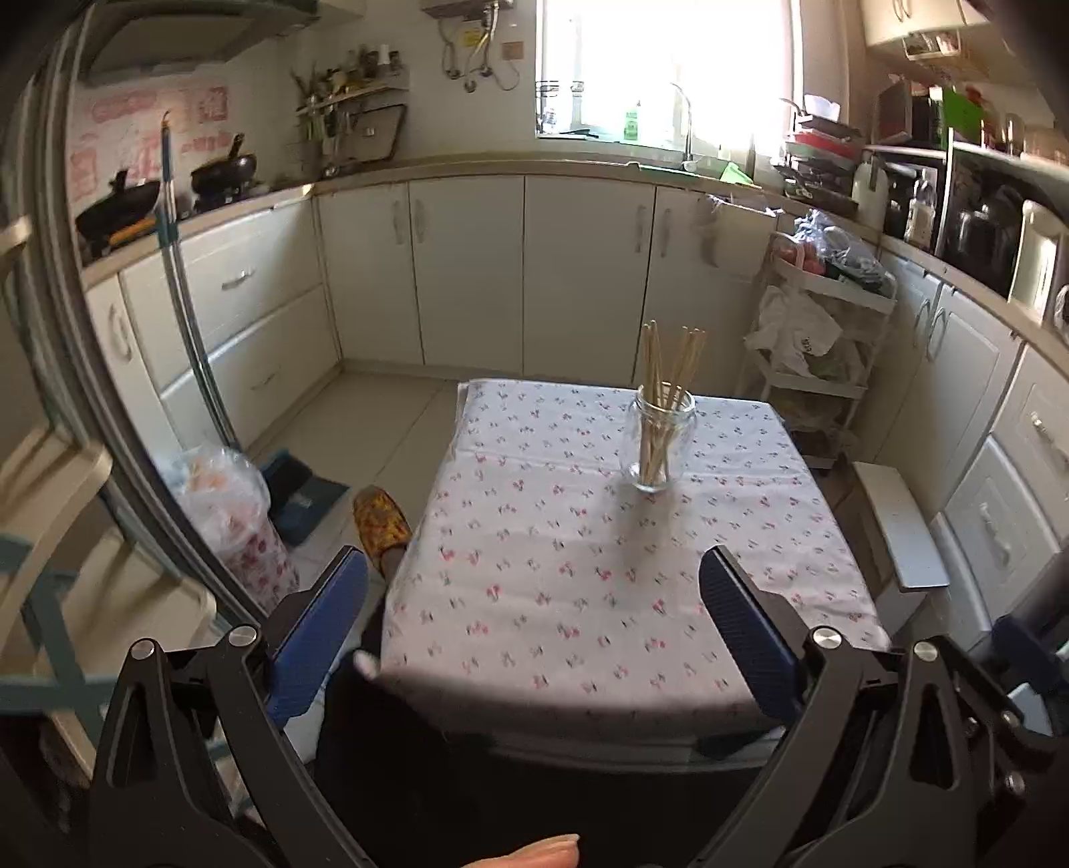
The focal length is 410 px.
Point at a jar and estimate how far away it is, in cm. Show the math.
Pixel: (655, 450)
Edges: (623, 433), (691, 446)
Size in pixels = √((691 - 623)² + (446 - 433)²) = 69 px
Physical size ≈ 8.3 cm
Depth = focal length × physical size / size in pixels = 410 × 8.3 / 69 = 49.3 cm
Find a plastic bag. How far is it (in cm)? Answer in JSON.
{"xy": [810, 332], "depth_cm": 85.8}
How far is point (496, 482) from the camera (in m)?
0.500
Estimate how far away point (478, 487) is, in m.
0.492
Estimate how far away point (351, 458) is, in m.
1.175
